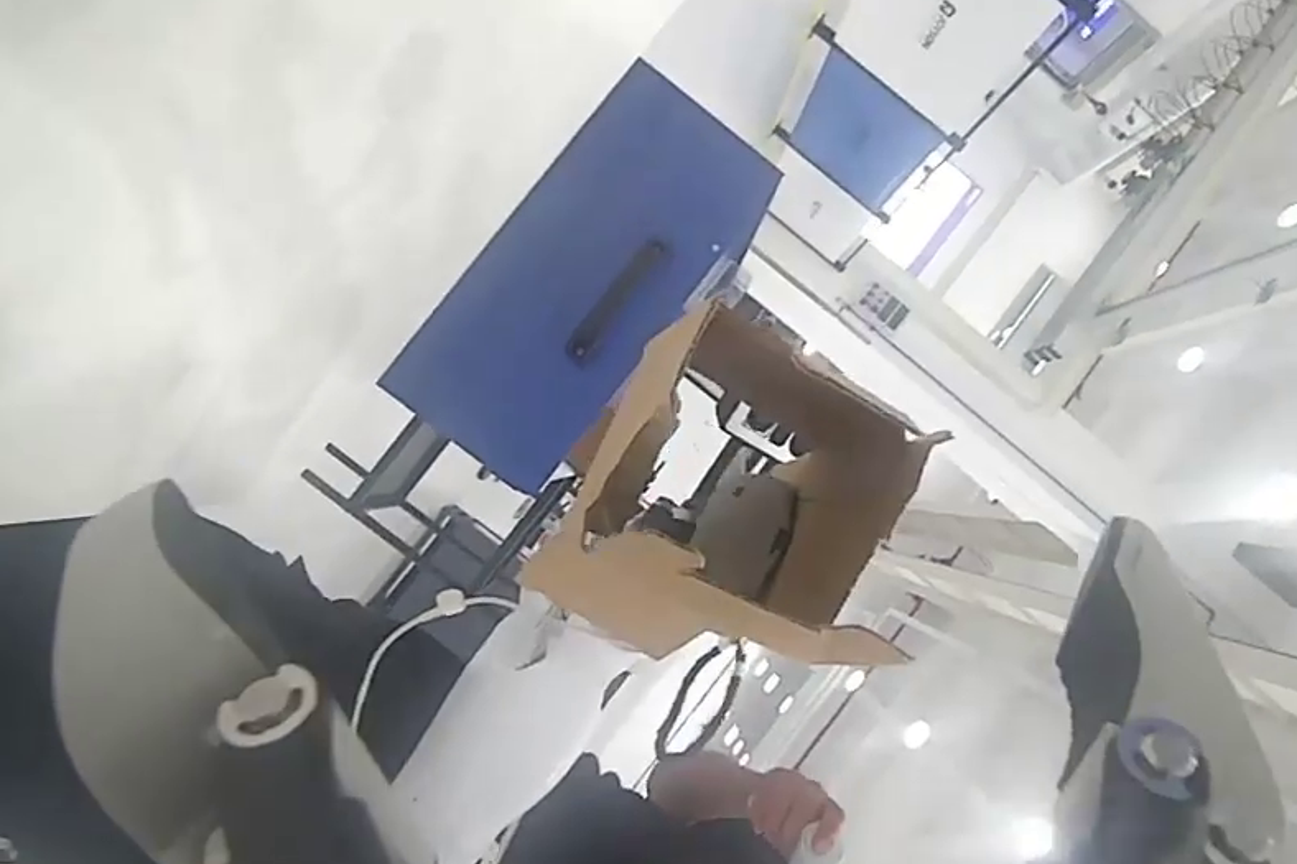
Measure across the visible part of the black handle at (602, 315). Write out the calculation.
Physical span: about 13.9 cm
Edge pixels: (569, 358), (663, 241)
Span in the image = sqrt((663 - 569)^2 + (358 - 241)^2) = 150 px
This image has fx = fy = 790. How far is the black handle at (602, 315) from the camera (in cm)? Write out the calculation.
Depth = focal length * physical span / span in the image = 790 * 13.9 / 150 = 73.2 cm
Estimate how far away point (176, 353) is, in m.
0.38
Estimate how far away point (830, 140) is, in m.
5.25
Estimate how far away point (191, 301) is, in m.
0.36
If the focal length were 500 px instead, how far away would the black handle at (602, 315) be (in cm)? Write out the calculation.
Depth = focal length * physical span / span in the image = 500 * 13.9 / 150 = 46.3 cm
